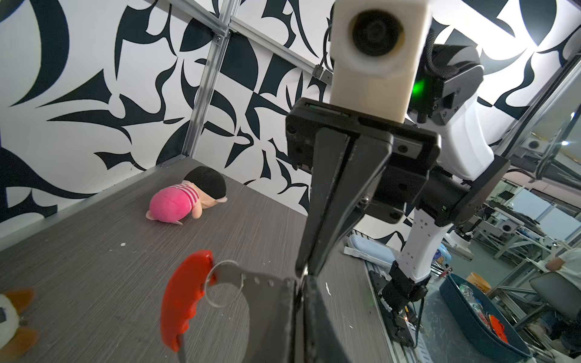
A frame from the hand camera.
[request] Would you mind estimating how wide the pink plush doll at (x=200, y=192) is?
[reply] Edge to edge, the pink plush doll at (x=200, y=192) spans 89 millimeters.
